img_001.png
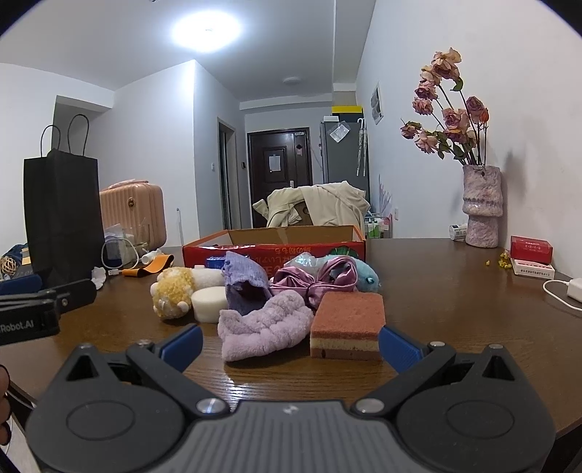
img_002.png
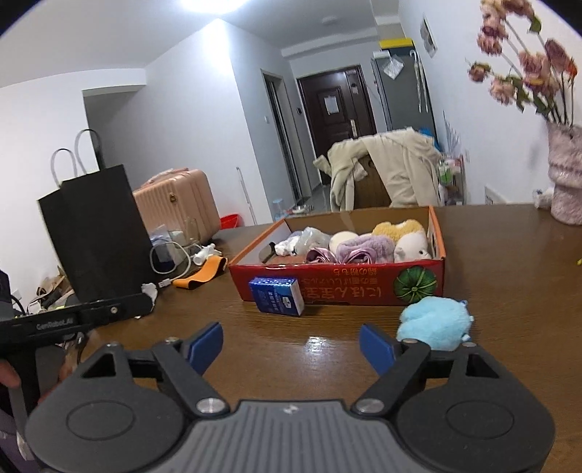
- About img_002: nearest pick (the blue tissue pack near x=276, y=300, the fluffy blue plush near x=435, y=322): the fluffy blue plush
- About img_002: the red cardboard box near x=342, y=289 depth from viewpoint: 37.0 cm
